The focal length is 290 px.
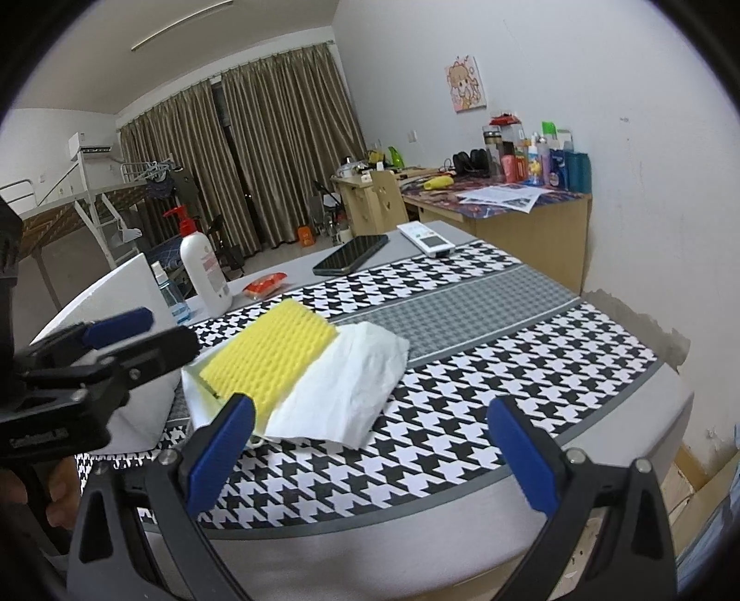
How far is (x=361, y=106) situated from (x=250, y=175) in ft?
5.492

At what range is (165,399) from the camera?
9.88 inches

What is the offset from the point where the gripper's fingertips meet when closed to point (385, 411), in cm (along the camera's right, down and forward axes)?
(1.1, 3.9, 8.4)

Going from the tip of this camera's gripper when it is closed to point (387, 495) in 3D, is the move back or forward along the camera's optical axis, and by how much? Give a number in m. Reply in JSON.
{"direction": "forward", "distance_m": 0.023}

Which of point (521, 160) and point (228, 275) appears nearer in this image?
point (521, 160)

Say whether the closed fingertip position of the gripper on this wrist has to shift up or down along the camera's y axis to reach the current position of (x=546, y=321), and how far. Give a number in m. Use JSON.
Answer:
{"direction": "up", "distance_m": 0.030}

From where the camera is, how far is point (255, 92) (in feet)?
8.564

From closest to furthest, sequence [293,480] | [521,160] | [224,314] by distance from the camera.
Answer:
[293,480]
[224,314]
[521,160]

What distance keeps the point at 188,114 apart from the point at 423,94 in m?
3.183

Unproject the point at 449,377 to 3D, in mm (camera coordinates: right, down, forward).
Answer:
(66, 52, 227)

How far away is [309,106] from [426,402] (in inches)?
156.19

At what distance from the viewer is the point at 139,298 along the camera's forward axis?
246 mm

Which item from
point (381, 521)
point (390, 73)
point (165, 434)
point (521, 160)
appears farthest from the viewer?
point (390, 73)

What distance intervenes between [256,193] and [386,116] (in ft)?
6.552

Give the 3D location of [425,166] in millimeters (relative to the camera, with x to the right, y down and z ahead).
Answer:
(423, -1137, 1937)

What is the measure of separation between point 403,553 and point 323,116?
13.287 ft

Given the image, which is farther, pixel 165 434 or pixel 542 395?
pixel 165 434

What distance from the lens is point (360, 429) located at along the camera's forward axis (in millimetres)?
188

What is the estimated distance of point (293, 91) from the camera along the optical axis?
2.743m

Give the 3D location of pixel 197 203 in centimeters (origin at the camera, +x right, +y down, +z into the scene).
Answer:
(-228.4, -148.0, 303.6)

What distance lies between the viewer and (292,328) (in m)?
0.238

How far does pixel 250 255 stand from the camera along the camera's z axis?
3675 millimetres

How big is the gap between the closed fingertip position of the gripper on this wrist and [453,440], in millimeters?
89

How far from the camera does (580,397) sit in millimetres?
169

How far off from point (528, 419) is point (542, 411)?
0.117m

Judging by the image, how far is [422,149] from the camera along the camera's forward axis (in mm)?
1867
